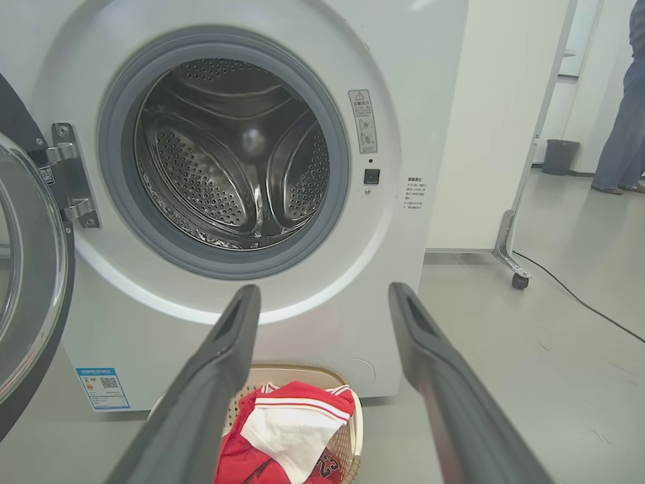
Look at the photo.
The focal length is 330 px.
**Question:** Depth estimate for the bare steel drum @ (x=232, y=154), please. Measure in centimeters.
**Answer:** 79.6 cm

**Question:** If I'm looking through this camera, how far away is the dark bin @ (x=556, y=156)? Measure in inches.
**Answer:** 129.7 in

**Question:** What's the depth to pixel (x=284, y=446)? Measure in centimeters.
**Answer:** 47.7 cm

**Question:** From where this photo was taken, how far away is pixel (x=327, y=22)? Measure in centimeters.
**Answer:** 40.6 cm

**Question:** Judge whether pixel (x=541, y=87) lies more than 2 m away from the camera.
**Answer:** no

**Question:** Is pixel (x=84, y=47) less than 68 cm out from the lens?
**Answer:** yes

